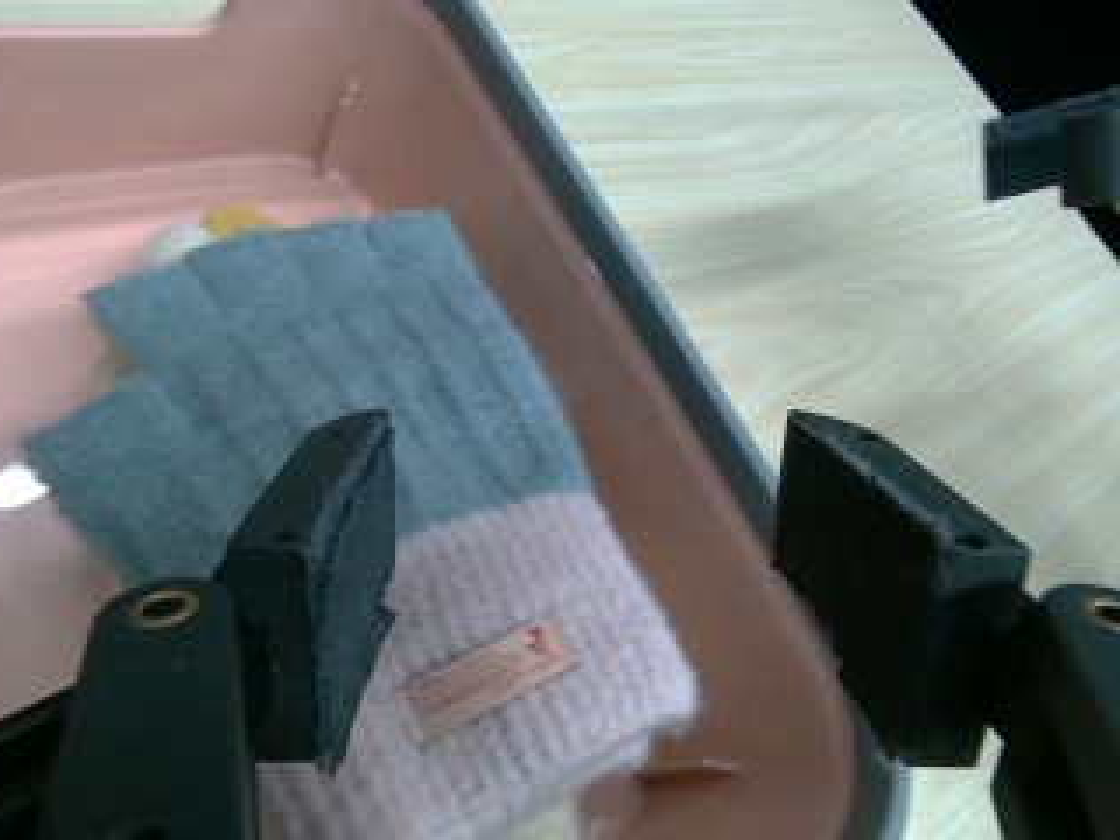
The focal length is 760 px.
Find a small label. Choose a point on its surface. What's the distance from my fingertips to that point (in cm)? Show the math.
Where the fingertips would meet: at (586, 471), depth ≈ 11.4 cm
Small label: at (491, 673), depth ≈ 13.2 cm
Ahead = object depth - fingertip depth = 13.2 - 11.4 = 1.8 cm
Right of the fingertips ≈ -1.5 cm
Down from the fingertips ≈ 3.7 cm
Total distance = √(ahead² + right² + down²) = √(1.8² + (-1.5)² + 3.7²) = 4.4 cm
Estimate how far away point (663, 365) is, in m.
0.194
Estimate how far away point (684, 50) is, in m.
0.424
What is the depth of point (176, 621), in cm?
6.4
